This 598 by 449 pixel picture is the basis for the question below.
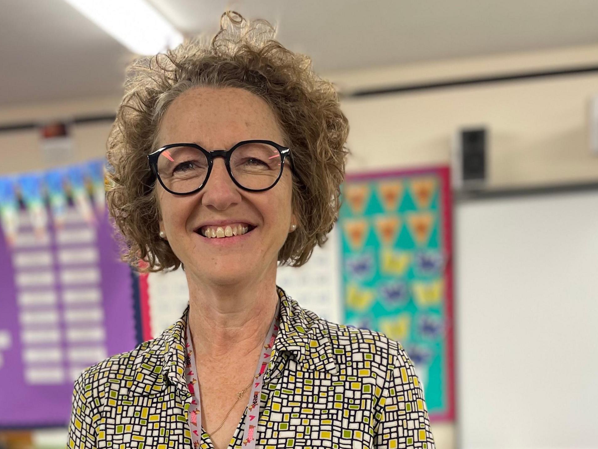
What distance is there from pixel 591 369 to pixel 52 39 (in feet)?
8.52

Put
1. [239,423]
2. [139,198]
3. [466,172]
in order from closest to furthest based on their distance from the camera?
1. [239,423]
2. [139,198]
3. [466,172]

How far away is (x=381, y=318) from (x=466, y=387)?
19.4 inches

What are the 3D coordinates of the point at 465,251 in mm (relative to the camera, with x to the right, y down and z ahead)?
(772, 124, 2191)

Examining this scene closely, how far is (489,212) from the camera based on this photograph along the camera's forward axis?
217 cm

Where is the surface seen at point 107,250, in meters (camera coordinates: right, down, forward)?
(-0.99, 0.14, 2.31)

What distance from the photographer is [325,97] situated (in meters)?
0.84

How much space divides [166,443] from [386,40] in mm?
1638

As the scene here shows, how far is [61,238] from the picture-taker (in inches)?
92.3

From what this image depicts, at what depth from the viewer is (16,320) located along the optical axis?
2.40m

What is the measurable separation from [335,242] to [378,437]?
158 cm

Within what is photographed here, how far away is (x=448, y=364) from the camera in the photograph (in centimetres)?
226

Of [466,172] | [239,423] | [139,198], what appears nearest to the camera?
[239,423]

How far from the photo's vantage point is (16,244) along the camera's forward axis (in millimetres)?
2375

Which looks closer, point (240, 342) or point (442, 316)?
point (240, 342)

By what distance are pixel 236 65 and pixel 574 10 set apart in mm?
1442

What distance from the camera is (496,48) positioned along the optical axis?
2.01m

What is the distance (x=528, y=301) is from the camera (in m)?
2.16

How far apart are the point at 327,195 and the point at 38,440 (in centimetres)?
248

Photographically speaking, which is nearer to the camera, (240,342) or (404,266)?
(240,342)

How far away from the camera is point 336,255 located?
7.52ft

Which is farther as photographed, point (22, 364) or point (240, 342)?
point (22, 364)

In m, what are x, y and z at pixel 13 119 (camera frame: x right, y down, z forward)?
(-1.52, -0.56, 2.36)
